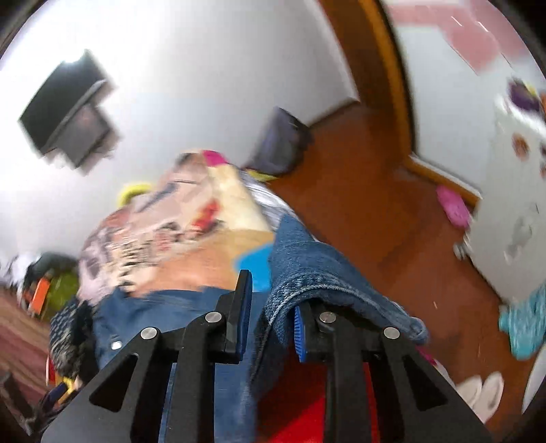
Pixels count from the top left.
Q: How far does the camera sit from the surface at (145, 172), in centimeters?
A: 132.4 cm
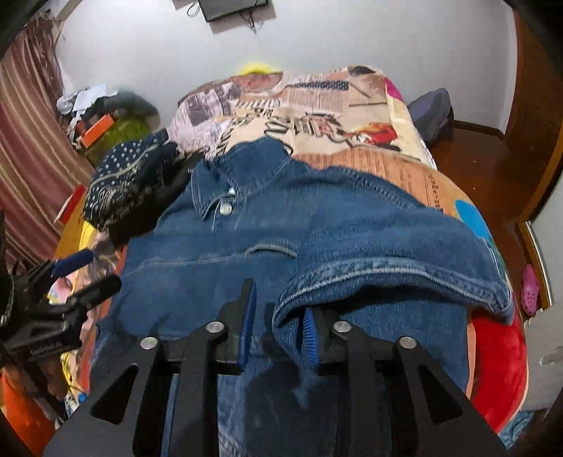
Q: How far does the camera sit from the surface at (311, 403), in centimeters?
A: 10.6 cm
